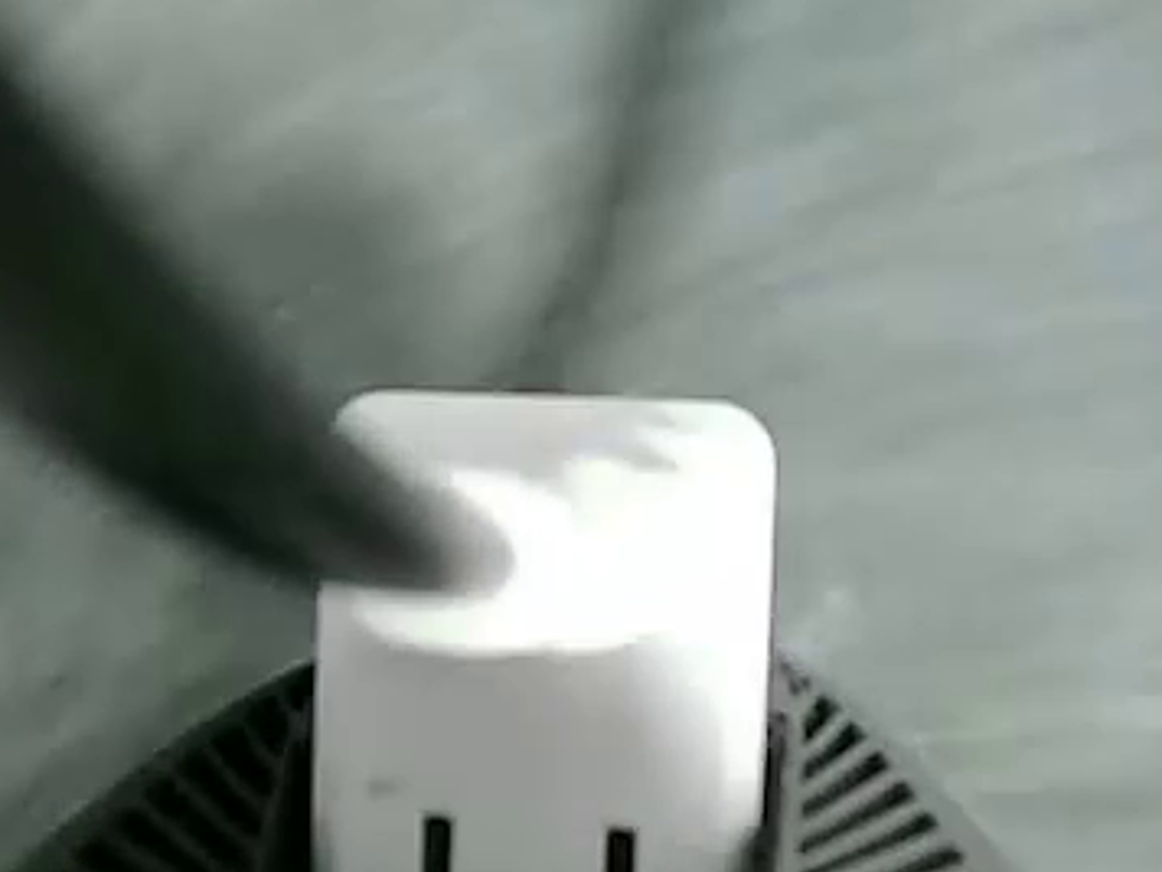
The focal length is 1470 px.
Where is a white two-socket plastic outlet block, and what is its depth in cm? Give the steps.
Location: (536, 739)
Edges: (314, 789), (758, 809)
Span in pixels = sqrt((758 - 314)^2 + (809 - 789)^2) = 444 px
Physical span: about 3.2 cm
Depth = focal length * physical span / span in pixels = 1470 * 3.2 / 444 = 10.6 cm
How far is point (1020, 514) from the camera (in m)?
0.14
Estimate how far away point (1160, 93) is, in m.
0.14
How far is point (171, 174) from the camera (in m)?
0.16
